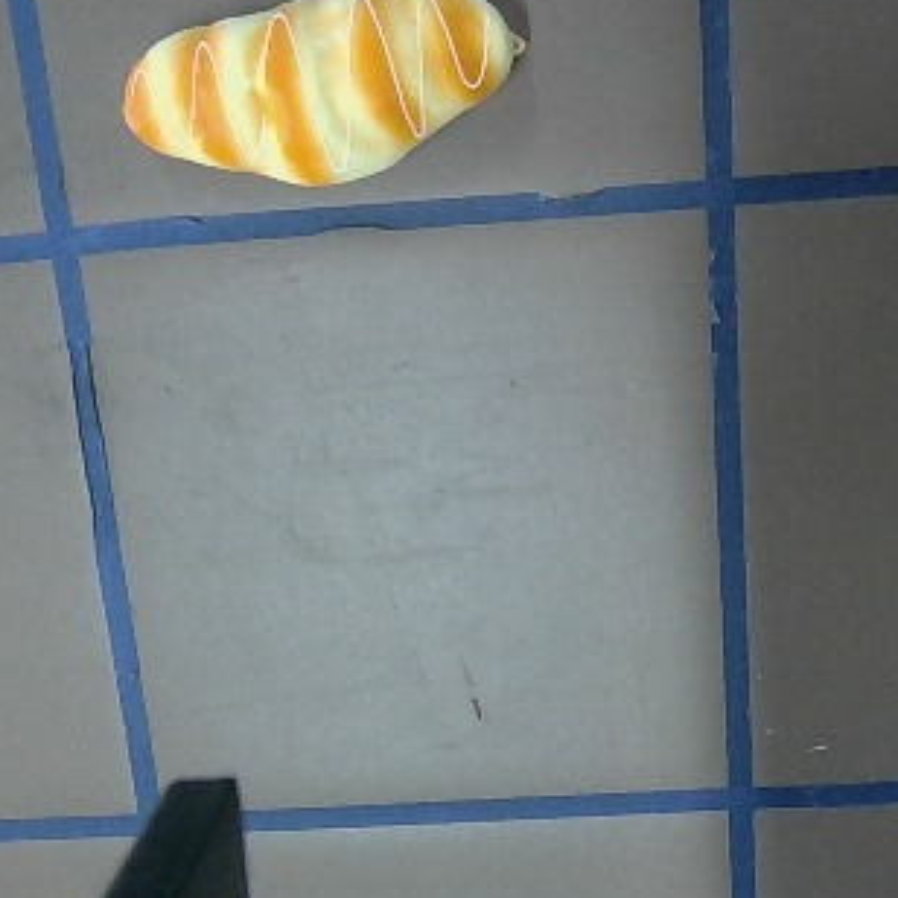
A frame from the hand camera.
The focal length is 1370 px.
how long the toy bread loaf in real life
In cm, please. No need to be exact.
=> About 13 cm.
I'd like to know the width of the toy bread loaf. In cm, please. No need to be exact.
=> About 6 cm.
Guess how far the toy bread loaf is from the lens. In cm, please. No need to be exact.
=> About 44 cm.
